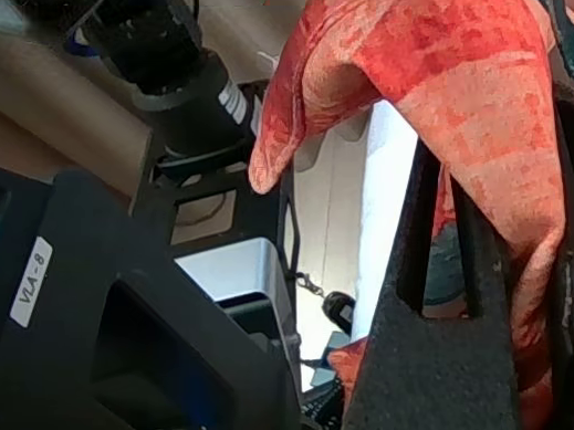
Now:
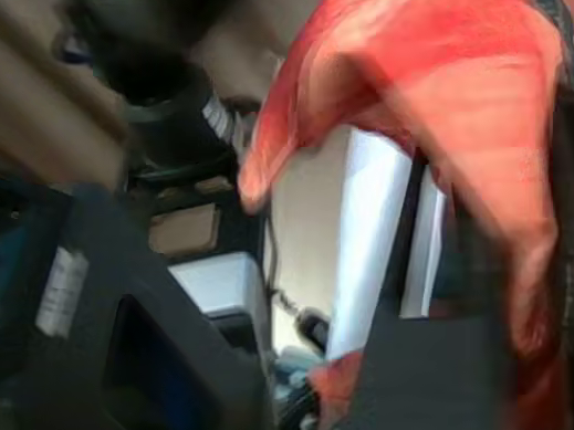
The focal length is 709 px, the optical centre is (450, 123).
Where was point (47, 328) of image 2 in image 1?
[21, 319]
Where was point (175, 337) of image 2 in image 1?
[177, 325]
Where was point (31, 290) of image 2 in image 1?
[3, 281]
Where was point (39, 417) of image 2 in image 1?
[11, 410]
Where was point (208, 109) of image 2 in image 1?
[224, 96]
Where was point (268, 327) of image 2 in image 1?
[290, 312]
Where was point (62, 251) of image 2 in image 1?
[41, 241]
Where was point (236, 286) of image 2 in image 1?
[254, 272]
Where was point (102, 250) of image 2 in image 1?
[87, 238]
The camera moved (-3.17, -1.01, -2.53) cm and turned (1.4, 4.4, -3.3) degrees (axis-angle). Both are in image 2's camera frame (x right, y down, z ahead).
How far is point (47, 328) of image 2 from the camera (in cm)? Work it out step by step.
Match in image 1: (21, 319)
Lens distortion: small
With the camera's turn undone = (21, 319) rotated by (-1.4, -4.4, 3.3) degrees = (-73, 320)
Disparity in x = -73 - 47 = -120 px
Pixels from centre = -73 - 450 = -523 px
Depth = (focal length * move right - pixels from centre * move ahead) / disparity = (709 * (-3.17) - (-523) * (-2.53)) / (-120) = (-2247.53 - 1323.19) / (-120) = -3570.72 / (-120) = 29.8 cm
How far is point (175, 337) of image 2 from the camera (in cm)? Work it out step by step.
Match in image 1: (177, 325)
Lens distortion: small
With the camera's turn undone = (177, 325) rotated by (-1.4, -4.4, 3.3) degrees = (98, 333)
Disparity in x = 98 - 175 = -77 px
Pixels from centre = 98 - 450 = -352 px
Depth = (focal length * move right - pixels from centre * move ahead) / disparity = (709 * (-3.17) - (-352) * (-2.53)) / (-77) = (-2247.53 - 890.56) / (-77) = -3138.09 / (-77) = 40.8 cm
